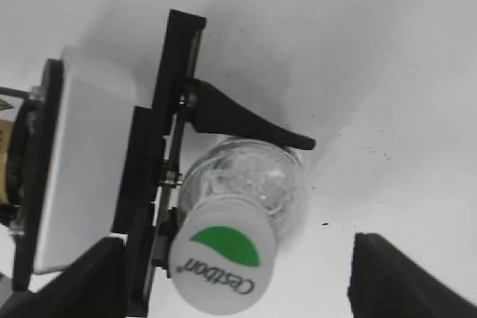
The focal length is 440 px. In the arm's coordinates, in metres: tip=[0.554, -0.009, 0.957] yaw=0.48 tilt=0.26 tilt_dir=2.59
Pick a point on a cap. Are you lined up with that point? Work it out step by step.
Cap: at (221, 268)
Going straight down, the gripper lands at: (239, 268)
Error right in the image ≈ -0.005 m
Error up in the image ≈ 0.001 m
Image right, in the arm's axes = (cos(yaw), sin(yaw)) = (cos(0.48), sin(0.48)) = (0.887, 0.462)
Image up, in the arm's axes = (-sin(yaw), cos(yaw)) = (-0.462, 0.887)
Move = error right * image right + error up * image up = -0.005 * (0.887, 0.462) + 0.001 * (-0.462, 0.887) = (-0.005, -0.001) m
Target = tip + move = (0.554, -0.009) + (-0.005, -0.001) = (0.549, -0.010) m
Distance to move = sqrt((-0.005)^2 + (-0.001)^2) = 0.005 m
Lined up (within 0.02 m)? 0.005 < 0.02, so yes
